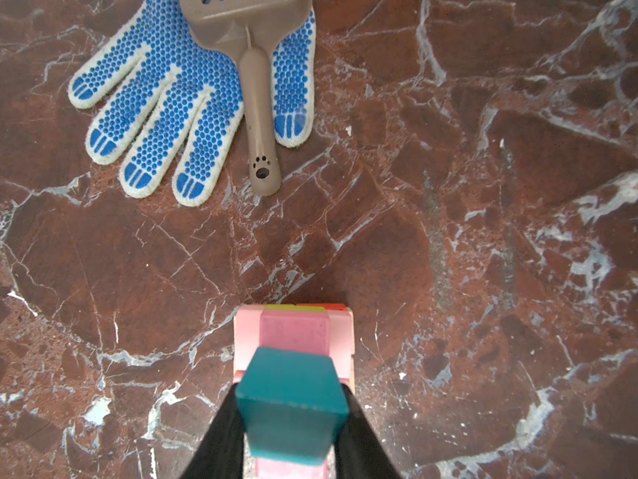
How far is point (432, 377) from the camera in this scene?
187 mm

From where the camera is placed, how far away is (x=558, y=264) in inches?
7.76

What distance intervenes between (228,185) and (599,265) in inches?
9.84

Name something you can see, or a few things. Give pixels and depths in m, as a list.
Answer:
- teal block [292,418]: 0.077 m

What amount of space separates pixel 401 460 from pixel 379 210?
0.154 m

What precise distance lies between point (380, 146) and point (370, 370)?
142 millimetres

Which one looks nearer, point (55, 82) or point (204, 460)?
point (204, 460)

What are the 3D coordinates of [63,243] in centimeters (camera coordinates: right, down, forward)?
(-18.4, 0.3, 17.4)

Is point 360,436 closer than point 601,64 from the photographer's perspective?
Yes

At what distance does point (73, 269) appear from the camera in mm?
173

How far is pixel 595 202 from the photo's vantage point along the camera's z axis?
20.1 cm

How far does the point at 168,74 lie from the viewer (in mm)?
179

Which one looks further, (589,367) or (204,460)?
(589,367)

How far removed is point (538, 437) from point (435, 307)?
0.320ft

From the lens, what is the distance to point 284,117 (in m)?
0.182

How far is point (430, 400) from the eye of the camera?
0.610ft

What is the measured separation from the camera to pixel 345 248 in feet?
0.616

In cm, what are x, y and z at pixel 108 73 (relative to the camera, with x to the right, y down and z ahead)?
(-15.1, -11.2, 17.8)
